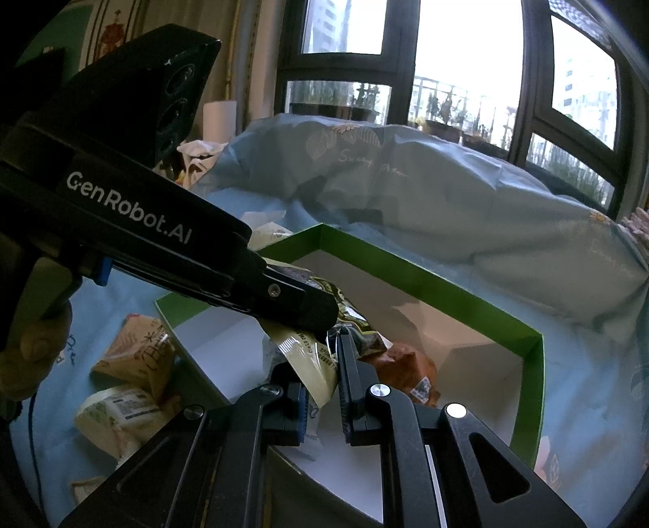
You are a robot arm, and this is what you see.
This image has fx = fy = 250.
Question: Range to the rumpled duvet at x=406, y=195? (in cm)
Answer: About 43.8 cm.

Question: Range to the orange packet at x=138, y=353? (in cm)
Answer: About 15.8 cm.

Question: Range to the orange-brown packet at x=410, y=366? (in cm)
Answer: About 16.1 cm.

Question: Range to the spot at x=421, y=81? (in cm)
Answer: About 80.3 cm.

